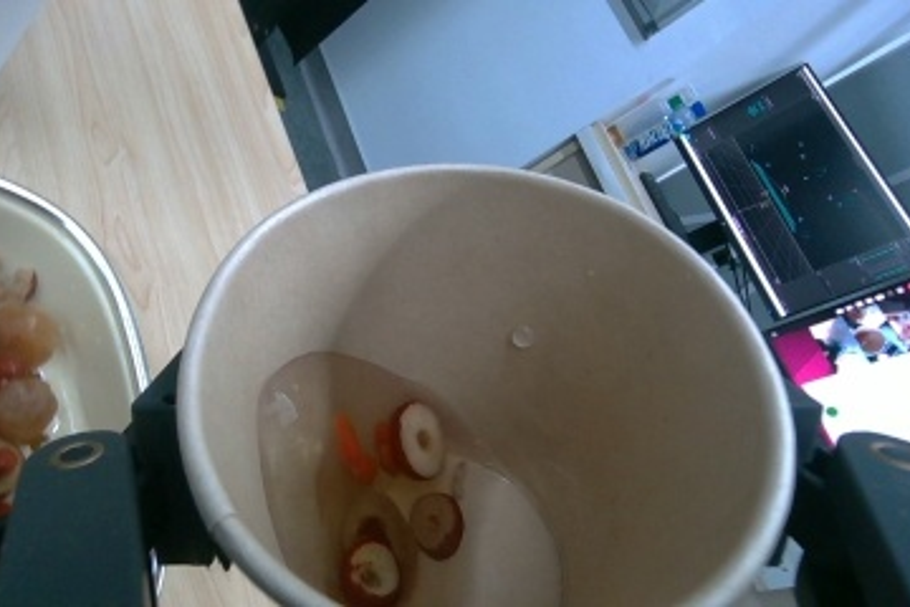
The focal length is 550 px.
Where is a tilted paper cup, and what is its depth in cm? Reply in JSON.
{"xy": [486, 380], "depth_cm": 12.8}
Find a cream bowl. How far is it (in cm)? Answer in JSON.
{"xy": [104, 314], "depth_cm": 16.2}
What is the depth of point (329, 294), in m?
0.102
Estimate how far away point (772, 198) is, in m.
1.510
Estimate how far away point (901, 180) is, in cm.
155.9
